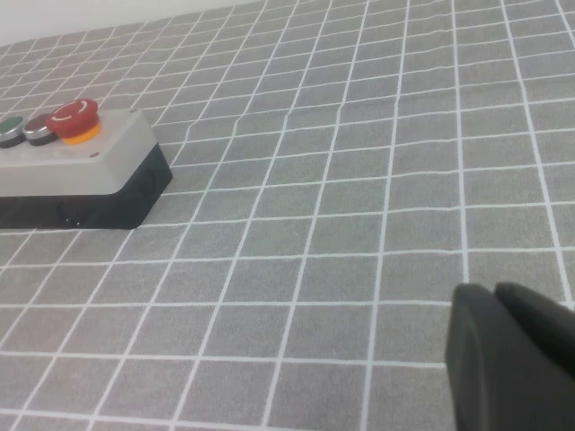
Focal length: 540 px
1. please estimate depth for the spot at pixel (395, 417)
Around 23.8 centimetres.
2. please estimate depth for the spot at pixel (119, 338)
Around 32.1 centimetres.
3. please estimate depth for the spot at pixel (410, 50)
Around 50.2 centimetres.
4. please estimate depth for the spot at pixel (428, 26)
Around 53.0 centimetres.
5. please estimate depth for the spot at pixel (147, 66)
Around 64.6 centimetres.
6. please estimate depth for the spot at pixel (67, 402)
Around 29.6 centimetres.
